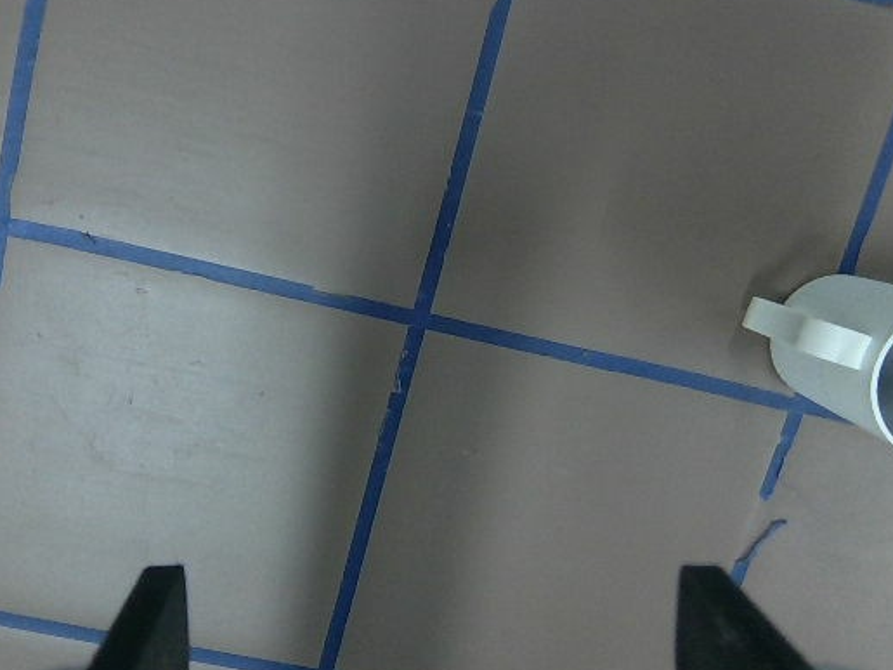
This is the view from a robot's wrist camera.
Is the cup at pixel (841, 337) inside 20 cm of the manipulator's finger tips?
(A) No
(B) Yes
(A) No
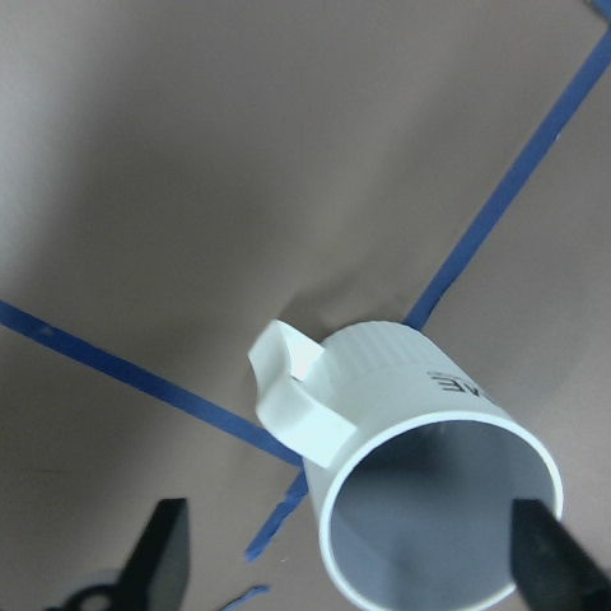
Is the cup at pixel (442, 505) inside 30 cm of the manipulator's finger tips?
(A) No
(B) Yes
(B) Yes
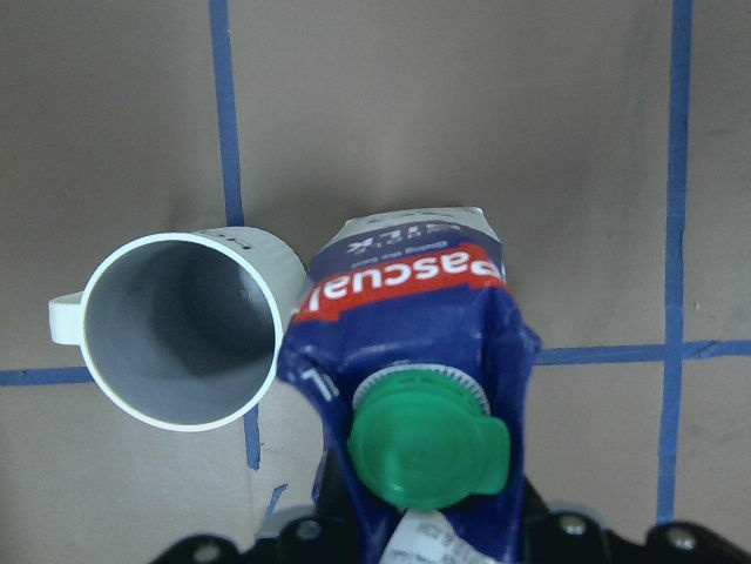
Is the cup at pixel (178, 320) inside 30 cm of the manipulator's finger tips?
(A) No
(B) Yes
(B) Yes
